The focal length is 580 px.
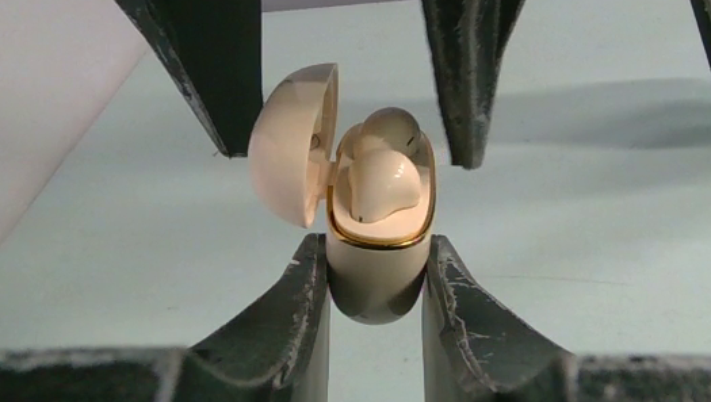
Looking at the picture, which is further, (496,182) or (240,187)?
(240,187)

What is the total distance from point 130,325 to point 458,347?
0.485 meters

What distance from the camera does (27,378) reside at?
3.8 cm

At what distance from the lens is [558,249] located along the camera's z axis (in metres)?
0.457

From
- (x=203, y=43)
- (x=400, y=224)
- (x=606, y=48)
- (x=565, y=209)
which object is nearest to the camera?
(x=400, y=224)

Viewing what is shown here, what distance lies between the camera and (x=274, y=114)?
0.117 metres

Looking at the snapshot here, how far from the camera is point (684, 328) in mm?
389

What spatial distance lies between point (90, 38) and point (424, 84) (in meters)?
0.434

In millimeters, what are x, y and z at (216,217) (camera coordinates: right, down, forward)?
(-134, 15, 576)

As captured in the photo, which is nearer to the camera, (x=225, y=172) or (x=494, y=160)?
(x=494, y=160)

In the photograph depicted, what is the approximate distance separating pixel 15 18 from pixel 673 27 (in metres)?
0.717

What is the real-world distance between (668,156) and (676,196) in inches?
1.86

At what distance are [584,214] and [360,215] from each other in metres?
0.404

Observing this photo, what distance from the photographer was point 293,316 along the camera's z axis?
0.094 meters

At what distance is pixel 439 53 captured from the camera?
0.377 ft

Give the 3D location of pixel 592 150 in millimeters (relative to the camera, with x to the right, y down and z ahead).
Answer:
(215, -45, 514)

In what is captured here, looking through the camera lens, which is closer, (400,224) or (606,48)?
(400,224)

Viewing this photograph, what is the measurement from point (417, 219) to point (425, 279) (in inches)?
0.55

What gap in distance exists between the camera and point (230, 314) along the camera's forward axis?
49.4 centimetres

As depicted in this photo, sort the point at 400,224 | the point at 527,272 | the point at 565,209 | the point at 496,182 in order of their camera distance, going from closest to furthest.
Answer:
the point at 400,224 < the point at 527,272 < the point at 565,209 < the point at 496,182

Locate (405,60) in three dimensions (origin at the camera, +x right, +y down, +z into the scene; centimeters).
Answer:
(6.0, -16.5, 67.4)

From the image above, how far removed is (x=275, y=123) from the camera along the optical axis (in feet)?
0.379

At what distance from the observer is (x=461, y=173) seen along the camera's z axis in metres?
0.535
